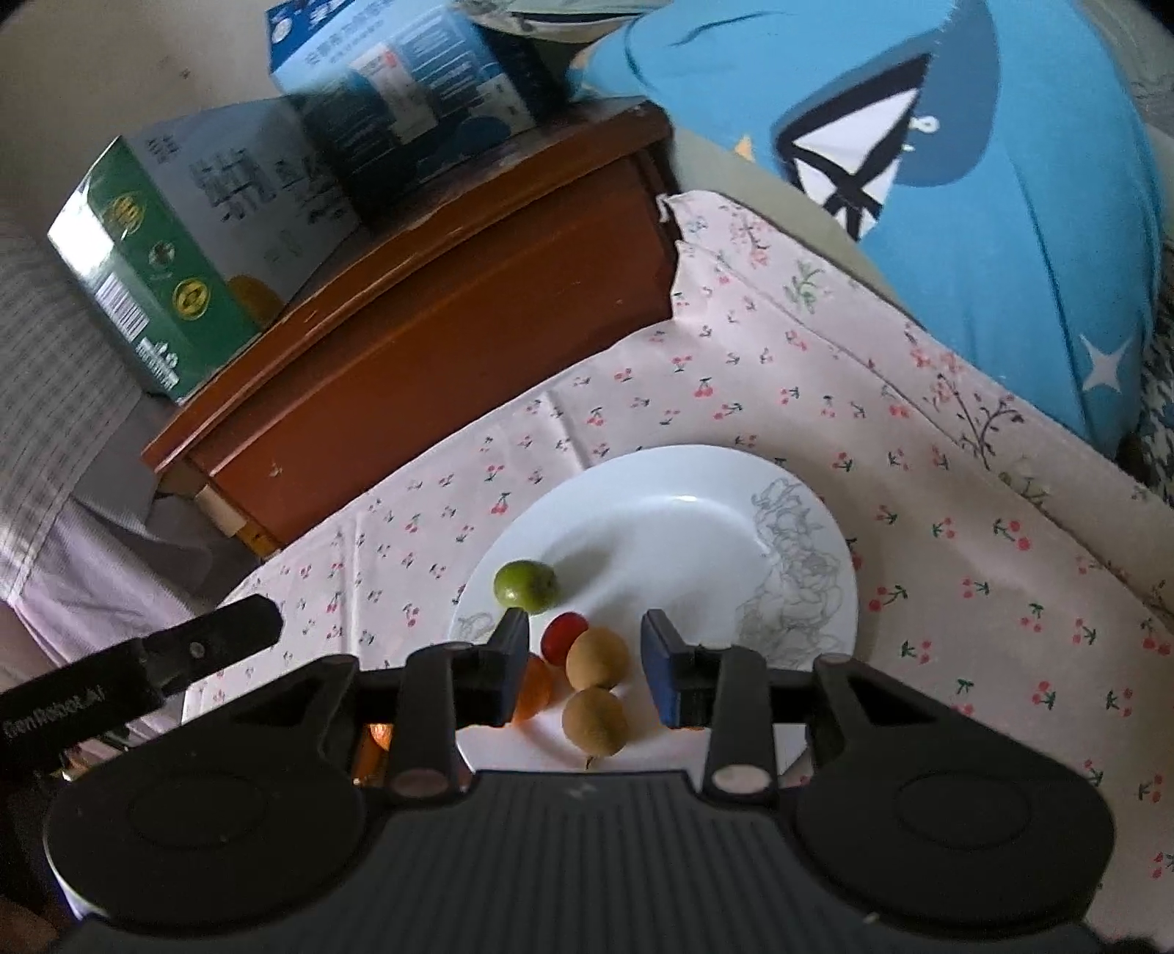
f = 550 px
the yellow-brown round fruit at pixel (596, 660) width across: 27 millimetres
depth at the green fruit at pixel (527, 584): 266 millimetres
more remote of the yellow-brown round fruit at pixel (596, 660) and the white plate at pixel (715, 538): the white plate
